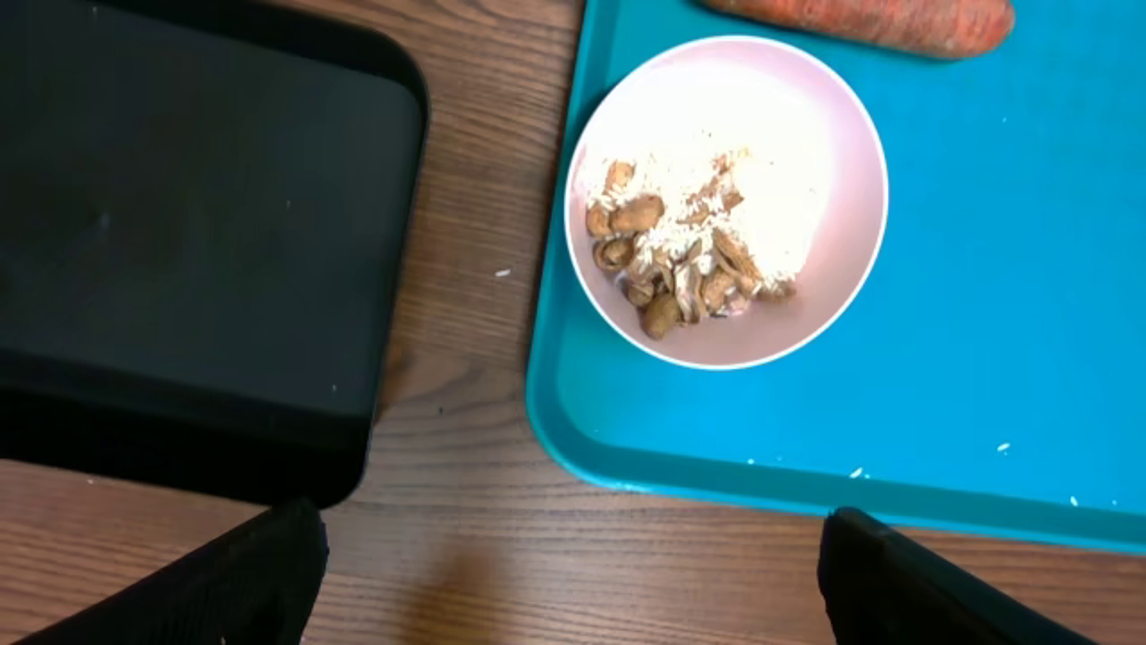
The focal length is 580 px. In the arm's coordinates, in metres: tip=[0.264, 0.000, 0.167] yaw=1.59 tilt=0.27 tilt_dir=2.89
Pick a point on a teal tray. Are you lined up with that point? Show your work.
Teal tray: pixel (964, 387)
Where the gripper would land: (546, 330)
Error right in the image: about 0.205 m
Error up in the image: about -0.034 m
Image right, in the arm's axes = (cos(yaw), sin(yaw)) = (cos(1.59), sin(1.59)) = (-0.019, 1.000)
Image up, in the arm's axes = (-sin(yaw), cos(yaw)) = (-1.000, -0.019)
Move = error right * image right + error up * image up = 0.205 * (-0.019, 1.000) + (-0.034) * (-1.000, -0.019) = (0.030, 0.206) m
Goal = tip + move = (0.264, 0.000) + (0.030, 0.206) = (0.294, 0.206) m
Distance to move = sqrt(0.030^2 + 0.206^2) = 0.208 m
Lined up (within 0.02 m)? 0.208 >= 0.02, so no
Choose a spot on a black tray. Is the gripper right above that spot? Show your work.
Black tray: pixel (217, 122)
Where the gripper would land: (546, 330)
Error right in the image: about -0.133 m
Error up in the image: about 0.086 m
Image right, in the arm's axes = (cos(yaw), sin(yaw)) = (cos(1.59), sin(1.59)) = (-0.019, 1.000)
Image up, in the arm's axes = (-sin(yaw), cos(yaw)) = (-1.000, -0.019)
Move = error right * image right + error up * image up = -0.133 * (-0.019, 1.000) + 0.086 * (-1.000, -0.019) = (-0.083, -0.135) m
Goal = tip + move = (0.264, 0.000) + (-0.083, -0.135) = (0.181, -0.135) m
Distance to move = sqrt((-0.083)^2 + (-0.135)^2) = 0.158 m
Lined up (within 0.02 m)? 0.158 >= 0.02, so no
